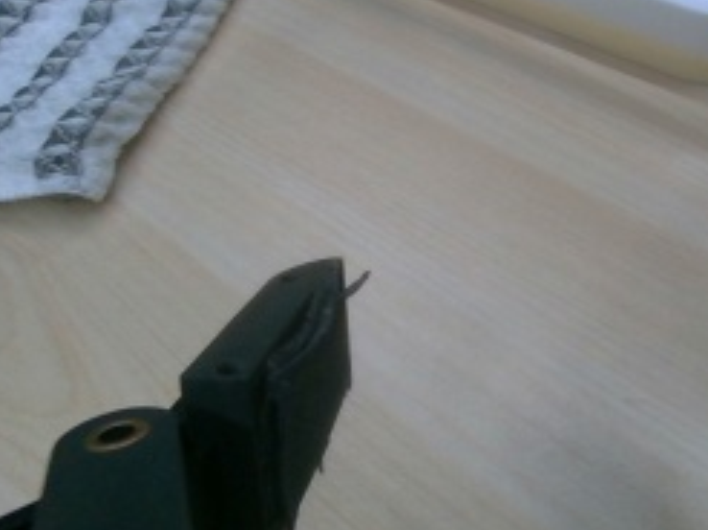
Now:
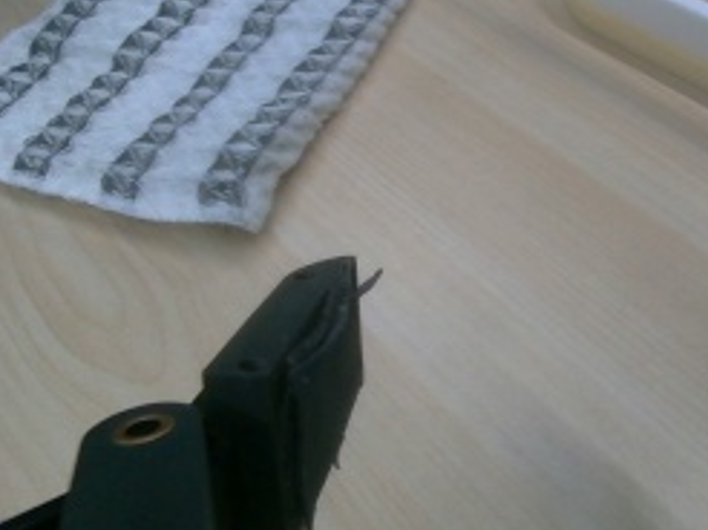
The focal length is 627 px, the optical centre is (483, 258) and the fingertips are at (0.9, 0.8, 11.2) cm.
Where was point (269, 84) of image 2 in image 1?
[106, 65]
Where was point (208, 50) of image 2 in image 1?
[48, 42]
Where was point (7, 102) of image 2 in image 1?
out of view
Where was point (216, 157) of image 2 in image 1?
[50, 133]
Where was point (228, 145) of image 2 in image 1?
[61, 121]
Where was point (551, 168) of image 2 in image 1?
[384, 109]
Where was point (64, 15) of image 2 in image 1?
out of view
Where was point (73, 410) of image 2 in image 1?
out of view
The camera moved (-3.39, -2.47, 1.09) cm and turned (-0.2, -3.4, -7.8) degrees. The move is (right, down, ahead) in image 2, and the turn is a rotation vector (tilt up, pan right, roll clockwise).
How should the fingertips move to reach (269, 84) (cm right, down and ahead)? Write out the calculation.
In image 1: (106, 65)
Lens distortion: small
Without the rotation = (106, 65) rotated by (0.2, 3.4, 7.8) degrees = (183, 23)
Shift in x = 183 - 269 = -86 px
Pixels from centre = 183 - 483 = -300 px
Depth = (focal length · move right - pixels from centre · move ahead) / shift = (627 · (-3.39) - (-300) · 1.09) / (-86) = (-2125.53 - (-327)) / (-86) = -1798.53 / (-86) = 20.9 cm
Right of the camera = (x - centre x) · depth / focal length = (269 - 483) · 20.9 / 627 = -7.1 cm
Down from the camera = (y - centre y) · depth / focal length = (84 - 258) · 20.9 / 627 = -5.8 cm
From the fingertips = (right, down, depth) - fingertips = (-7.1, -5.8, 20.9) - (0.9, 0.8, 11.2) = (-8.0, -6.6, 9.7) cm
Between the fingers? no
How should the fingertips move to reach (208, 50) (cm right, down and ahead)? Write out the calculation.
In image 1: (48, 42)
Lens distortion: small
Without the rotation = (48, 42) rotated by (0.2, 3.4, 7.8) degrees = (132, -5)
Shift in x = 132 - 208 = -76 px
Pixels from centre = 132 - 483 = -351 px
Depth = (focal length · move right - pixels from centre · move ahead) / shift = (627 · (-3.39) - (-351) · 1.09) / (-76) = (-2125.53 - (-382.59)) / (-76) = -1742.94 / (-76) = 22.9 cm
Right of the camera = (x - centre x) · depth / focal length = (208 - 483) · 22.9 / 627 = -10.0 cm
Down from the camera = (y - centre y) · depth / focal length = (50 - 258) · 22.9 / 627 = -7.6 cm
From the fingertips = (right, down, depth) - fingertips = (-10.0, -7.6, 22.9) - (0.9, 0.8, 11.2) = (-10.9, -8.4, 11.7) cm
Between the fingers? no
